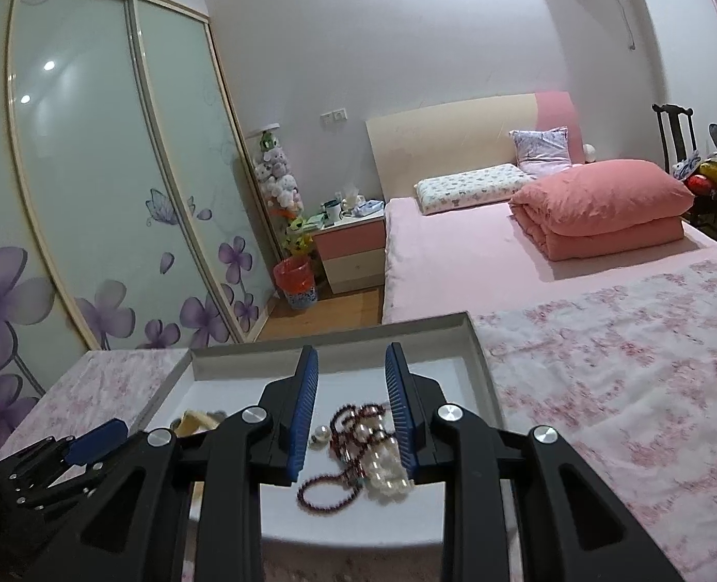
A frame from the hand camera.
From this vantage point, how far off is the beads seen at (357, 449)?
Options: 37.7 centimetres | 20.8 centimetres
20.8 centimetres
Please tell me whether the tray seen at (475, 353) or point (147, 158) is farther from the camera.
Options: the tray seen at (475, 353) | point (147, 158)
point (147, 158)
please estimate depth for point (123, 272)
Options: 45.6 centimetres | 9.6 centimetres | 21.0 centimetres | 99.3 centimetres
99.3 centimetres
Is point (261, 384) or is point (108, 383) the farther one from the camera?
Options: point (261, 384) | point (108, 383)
point (108, 383)
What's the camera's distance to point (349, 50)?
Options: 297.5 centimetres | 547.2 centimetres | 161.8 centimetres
161.8 centimetres
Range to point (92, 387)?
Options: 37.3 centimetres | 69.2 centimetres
37.3 centimetres
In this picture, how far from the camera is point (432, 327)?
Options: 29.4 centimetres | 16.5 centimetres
29.4 centimetres
